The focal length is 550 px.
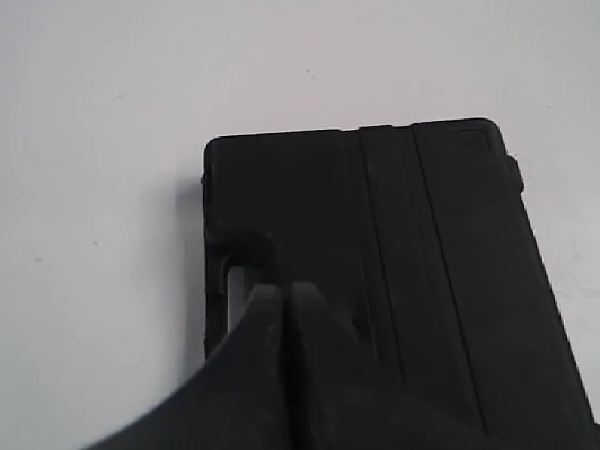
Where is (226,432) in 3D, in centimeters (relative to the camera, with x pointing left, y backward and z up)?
(0.8, -6.3, -2.3)

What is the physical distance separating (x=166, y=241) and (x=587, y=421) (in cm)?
28.8

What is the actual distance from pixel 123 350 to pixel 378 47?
0.331 m

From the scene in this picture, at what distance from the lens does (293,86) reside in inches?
18.78

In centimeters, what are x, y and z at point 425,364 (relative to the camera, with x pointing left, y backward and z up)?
(-7.0, -32.0, -7.8)

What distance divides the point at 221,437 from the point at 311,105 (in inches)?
16.74

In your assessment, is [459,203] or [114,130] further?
[114,130]

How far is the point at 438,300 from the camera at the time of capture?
337 millimetres

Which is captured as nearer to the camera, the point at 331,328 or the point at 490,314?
the point at 331,328

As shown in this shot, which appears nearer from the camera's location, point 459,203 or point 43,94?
point 459,203

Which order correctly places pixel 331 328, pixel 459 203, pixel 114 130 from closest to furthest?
pixel 331 328 → pixel 459 203 → pixel 114 130

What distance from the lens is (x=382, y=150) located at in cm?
38.3

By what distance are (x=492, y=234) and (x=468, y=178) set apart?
4.1 centimetres

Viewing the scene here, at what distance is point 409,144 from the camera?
38.6cm

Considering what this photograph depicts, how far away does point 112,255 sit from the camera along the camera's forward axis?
0.410 meters

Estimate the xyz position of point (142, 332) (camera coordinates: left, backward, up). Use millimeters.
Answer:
(109, -385, -74)

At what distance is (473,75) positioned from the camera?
0.481 meters

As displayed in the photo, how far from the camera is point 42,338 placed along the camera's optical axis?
0.384m

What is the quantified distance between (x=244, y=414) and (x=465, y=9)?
0.525m

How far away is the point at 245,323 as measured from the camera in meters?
0.098

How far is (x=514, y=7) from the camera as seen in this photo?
516 millimetres

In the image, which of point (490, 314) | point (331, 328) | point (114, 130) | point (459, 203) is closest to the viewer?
point (331, 328)

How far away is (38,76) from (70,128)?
0.069 metres
